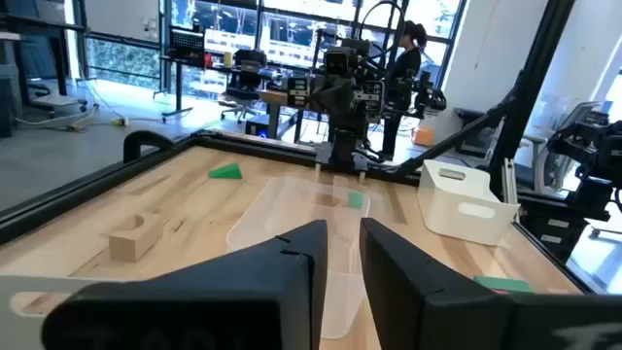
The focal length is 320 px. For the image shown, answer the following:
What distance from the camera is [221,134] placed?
836 millimetres

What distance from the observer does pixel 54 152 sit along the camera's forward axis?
2.547 metres

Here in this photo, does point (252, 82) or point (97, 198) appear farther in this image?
point (252, 82)

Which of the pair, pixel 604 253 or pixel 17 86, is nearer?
pixel 604 253

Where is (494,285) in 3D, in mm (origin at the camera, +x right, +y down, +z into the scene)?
(240, 143, 416)

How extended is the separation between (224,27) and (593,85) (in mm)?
4249

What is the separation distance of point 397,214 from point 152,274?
0.421 meters

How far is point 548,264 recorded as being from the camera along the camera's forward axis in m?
0.507

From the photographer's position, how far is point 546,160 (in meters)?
2.370

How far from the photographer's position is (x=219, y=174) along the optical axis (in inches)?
24.48

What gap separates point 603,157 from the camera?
0.702 metres

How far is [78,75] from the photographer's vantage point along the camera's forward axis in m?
3.966

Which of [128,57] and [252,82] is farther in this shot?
[128,57]

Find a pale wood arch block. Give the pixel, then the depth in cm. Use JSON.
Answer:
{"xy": [137, 236], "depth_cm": 35.2}

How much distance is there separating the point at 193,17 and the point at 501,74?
384.4 cm

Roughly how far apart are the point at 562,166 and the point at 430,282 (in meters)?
3.114

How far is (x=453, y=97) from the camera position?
396.1 cm

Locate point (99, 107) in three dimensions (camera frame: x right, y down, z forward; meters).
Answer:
(-2.607, -0.859, 3.786)
